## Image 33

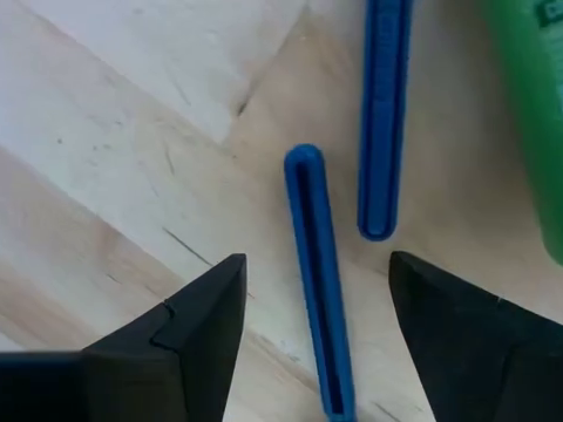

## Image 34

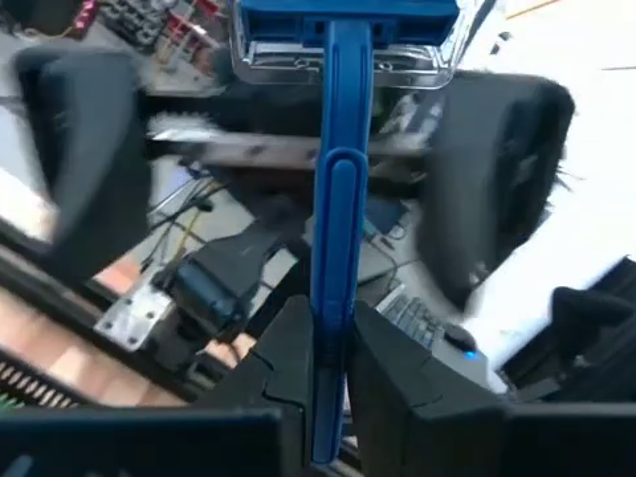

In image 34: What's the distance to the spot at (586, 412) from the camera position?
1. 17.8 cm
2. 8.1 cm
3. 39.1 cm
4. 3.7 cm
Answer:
4.
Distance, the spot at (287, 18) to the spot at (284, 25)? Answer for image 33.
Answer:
0.2 cm
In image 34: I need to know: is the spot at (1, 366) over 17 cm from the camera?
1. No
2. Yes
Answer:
2.
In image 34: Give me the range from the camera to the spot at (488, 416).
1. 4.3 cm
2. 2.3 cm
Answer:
1.
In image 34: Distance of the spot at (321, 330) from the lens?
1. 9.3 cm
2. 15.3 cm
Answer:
1.
